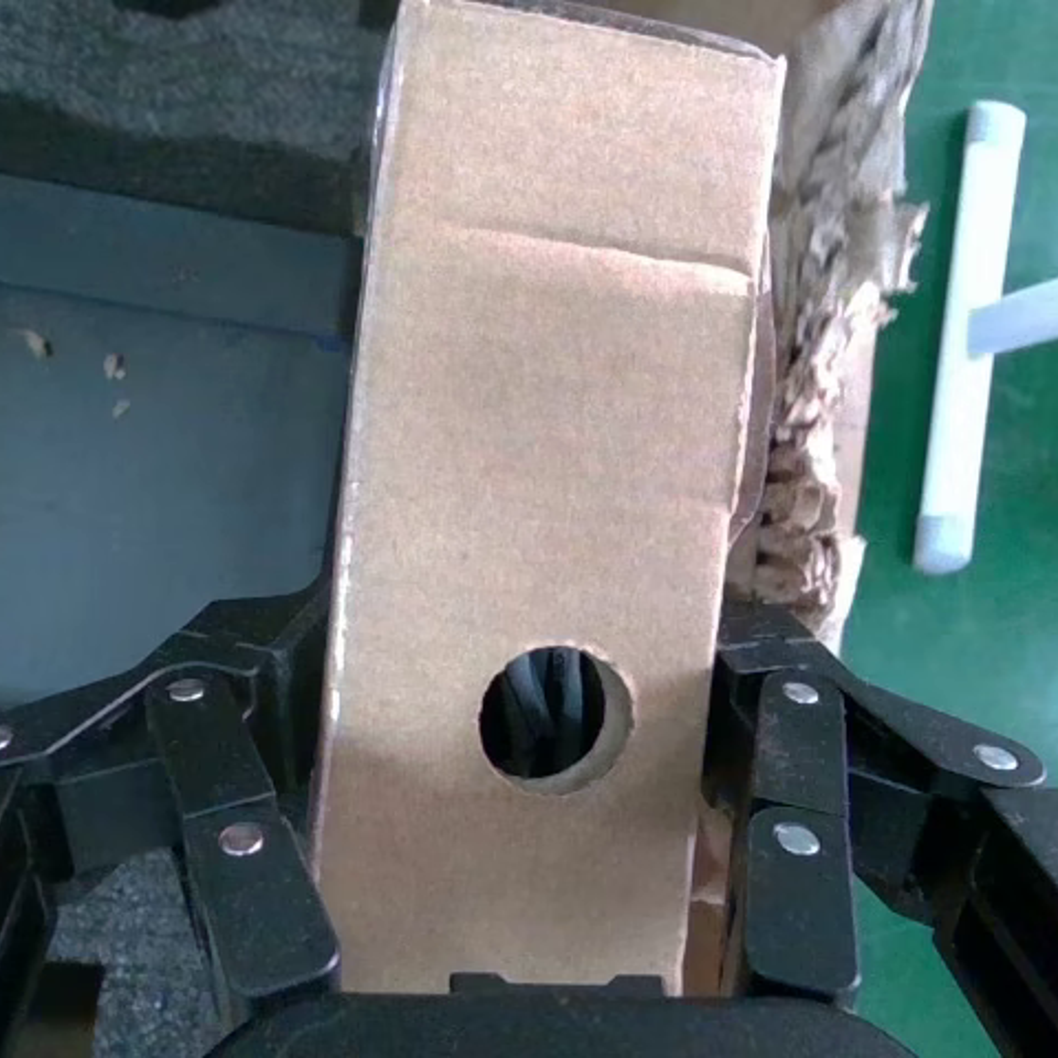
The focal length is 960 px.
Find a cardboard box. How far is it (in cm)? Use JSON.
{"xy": [567, 203], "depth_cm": 12.0}
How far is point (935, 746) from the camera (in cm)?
10.7
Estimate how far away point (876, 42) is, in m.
0.177
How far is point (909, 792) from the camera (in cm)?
10.7
